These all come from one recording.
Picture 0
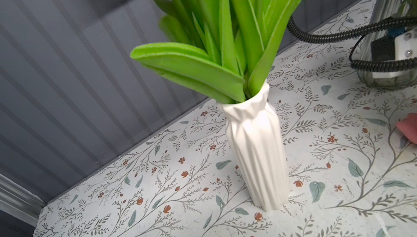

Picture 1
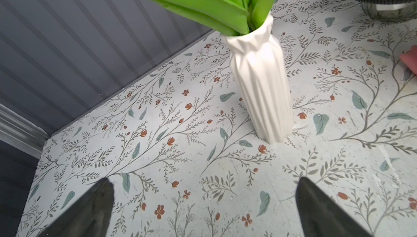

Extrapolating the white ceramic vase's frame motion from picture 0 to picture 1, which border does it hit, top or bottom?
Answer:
top
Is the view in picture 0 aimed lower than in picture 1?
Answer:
no
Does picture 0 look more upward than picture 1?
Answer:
yes
